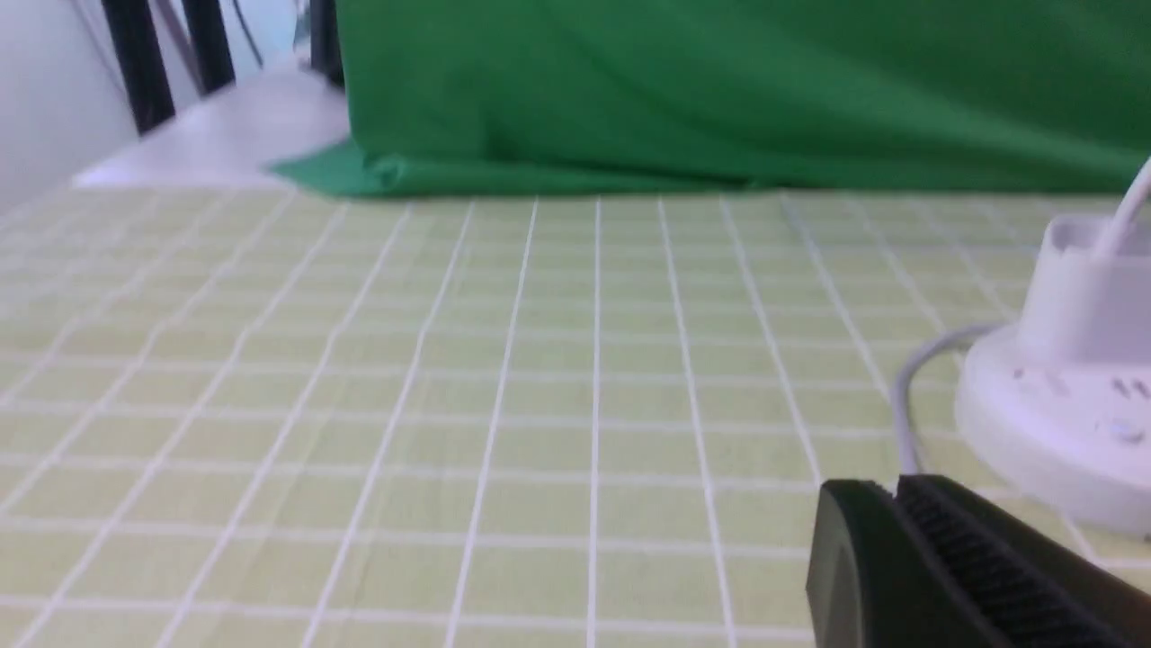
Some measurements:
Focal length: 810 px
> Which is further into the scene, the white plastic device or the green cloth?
The green cloth.
